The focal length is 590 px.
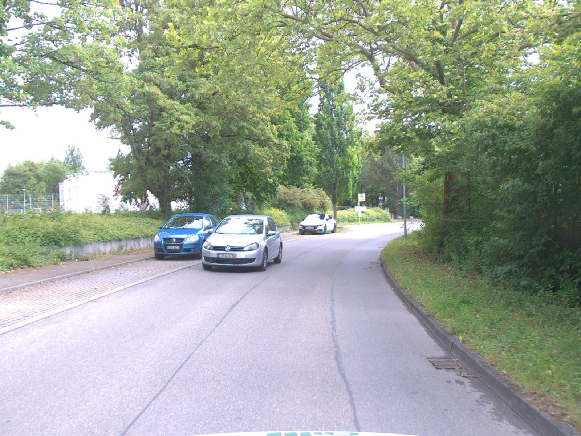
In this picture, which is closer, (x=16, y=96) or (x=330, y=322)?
(x=330, y=322)

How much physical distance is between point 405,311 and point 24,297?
6754 mm

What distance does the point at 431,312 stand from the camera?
8.74 metres

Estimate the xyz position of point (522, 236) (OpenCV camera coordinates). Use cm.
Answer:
(436, 34, 1111)

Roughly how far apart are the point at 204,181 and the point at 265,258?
15.0m

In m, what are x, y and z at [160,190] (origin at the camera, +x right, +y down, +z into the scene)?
(-6.31, -1.29, 28.38)

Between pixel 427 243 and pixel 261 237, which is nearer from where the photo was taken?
pixel 261 237

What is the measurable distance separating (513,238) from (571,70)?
456 cm

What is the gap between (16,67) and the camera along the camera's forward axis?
50.9 ft

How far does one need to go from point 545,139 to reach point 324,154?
37.5m

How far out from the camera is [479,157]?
12999mm

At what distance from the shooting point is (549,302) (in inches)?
332

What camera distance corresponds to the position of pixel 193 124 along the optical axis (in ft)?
77.1

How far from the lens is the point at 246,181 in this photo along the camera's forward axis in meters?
42.1

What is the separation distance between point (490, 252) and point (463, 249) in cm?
301

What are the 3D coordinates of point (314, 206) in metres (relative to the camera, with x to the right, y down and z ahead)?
(2.11, -0.93, 51.46)

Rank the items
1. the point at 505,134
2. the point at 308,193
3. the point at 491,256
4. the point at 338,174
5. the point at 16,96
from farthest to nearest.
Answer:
1. the point at 308,193
2. the point at 338,174
3. the point at 16,96
4. the point at 491,256
5. the point at 505,134

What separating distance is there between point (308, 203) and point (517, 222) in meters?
40.4

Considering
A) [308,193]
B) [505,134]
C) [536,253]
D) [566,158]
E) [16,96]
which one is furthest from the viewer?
[308,193]

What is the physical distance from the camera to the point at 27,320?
8.31 metres

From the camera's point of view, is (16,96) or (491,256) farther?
(16,96)

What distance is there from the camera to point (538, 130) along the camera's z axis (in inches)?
340

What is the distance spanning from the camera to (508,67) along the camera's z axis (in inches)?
385
